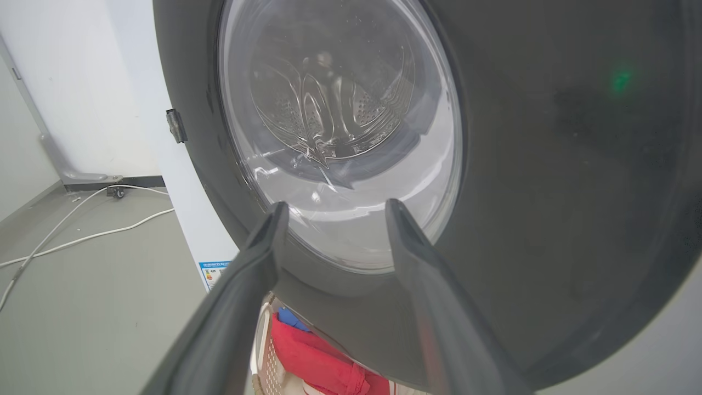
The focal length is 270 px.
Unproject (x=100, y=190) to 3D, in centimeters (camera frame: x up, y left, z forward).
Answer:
(0.3, 97.2, 102.6)

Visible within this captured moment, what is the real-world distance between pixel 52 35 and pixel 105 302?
2.674ft

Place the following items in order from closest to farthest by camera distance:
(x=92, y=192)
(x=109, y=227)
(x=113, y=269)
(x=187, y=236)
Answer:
1. (x=187, y=236)
2. (x=113, y=269)
3. (x=109, y=227)
4. (x=92, y=192)

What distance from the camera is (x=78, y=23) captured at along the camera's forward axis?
0.755 meters

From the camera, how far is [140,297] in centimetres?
65.5

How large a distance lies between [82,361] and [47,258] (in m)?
0.445

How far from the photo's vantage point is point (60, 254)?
771mm

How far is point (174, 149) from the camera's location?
1.379 ft

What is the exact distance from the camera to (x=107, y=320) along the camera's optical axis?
0.601m

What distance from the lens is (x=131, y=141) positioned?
38.47 inches

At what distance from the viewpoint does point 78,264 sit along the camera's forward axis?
0.743 meters

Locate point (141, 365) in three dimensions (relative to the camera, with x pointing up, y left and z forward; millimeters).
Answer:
(-351, 416, 522)

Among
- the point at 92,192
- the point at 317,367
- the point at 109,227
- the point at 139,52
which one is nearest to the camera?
the point at 139,52

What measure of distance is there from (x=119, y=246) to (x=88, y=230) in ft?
0.579

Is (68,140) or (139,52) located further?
(68,140)

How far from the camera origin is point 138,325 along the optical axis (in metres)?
0.594

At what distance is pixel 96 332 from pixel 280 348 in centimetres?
47.3

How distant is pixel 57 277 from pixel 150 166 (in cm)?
47.6

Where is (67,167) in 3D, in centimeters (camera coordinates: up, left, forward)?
(9.1, 106.8, 97.8)

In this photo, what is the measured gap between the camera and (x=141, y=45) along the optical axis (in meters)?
0.342

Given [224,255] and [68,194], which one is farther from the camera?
[68,194]

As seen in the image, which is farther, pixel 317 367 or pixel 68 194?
pixel 68 194

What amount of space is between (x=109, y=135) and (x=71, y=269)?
1.593 ft
